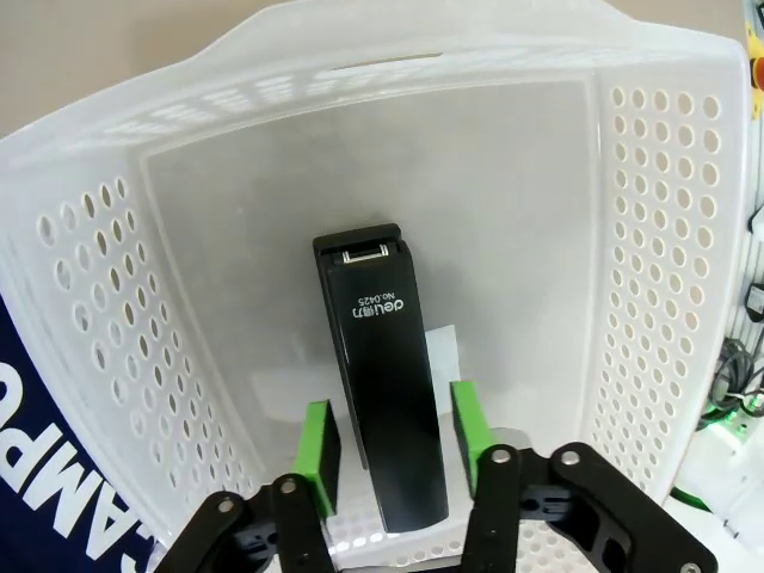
Since the navy pouch at (36, 478) won't move, the black stapler at (382, 383) must go to the left in the image to meet it.
For the black stapler at (382, 383) versus the navy pouch at (36, 478) in the camera frame, the vertical direction is up.
